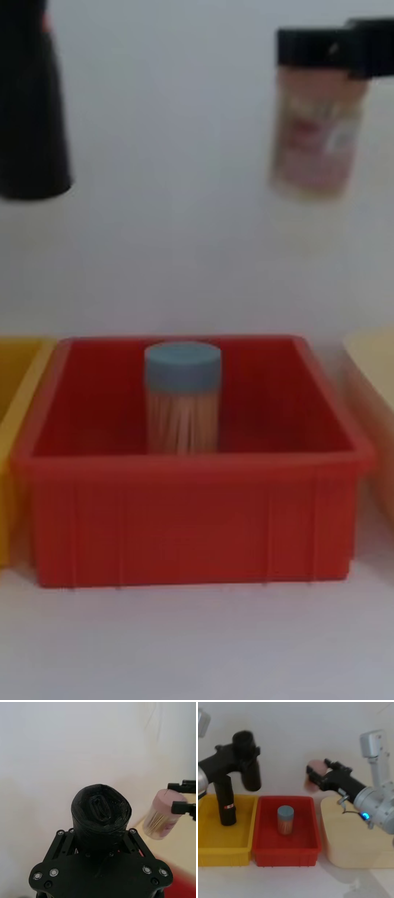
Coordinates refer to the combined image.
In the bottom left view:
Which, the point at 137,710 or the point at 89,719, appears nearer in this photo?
the point at 89,719

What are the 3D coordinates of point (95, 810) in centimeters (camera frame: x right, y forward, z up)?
(-0.2, 11.6, -0.8)

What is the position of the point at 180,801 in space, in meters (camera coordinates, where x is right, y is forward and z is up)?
(0.114, 0.229, -0.002)

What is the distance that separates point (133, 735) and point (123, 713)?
0.063 m

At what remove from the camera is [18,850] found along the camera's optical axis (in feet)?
0.824

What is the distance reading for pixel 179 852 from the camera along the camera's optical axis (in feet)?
1.640

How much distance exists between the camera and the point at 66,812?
0.306m

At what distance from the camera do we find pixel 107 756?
33.4 centimetres

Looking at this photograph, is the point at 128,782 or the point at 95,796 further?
the point at 128,782

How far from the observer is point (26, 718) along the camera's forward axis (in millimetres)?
206

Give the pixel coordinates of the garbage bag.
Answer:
(99, 814)

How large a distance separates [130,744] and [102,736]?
0.097m

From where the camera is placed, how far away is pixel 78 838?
12.8cm

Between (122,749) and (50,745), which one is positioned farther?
(122,749)

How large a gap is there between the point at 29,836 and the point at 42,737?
0.515 ft

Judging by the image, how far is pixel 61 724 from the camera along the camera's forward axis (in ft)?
0.800

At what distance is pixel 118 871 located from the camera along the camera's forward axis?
0.357ft

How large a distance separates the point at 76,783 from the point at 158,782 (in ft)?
1.175
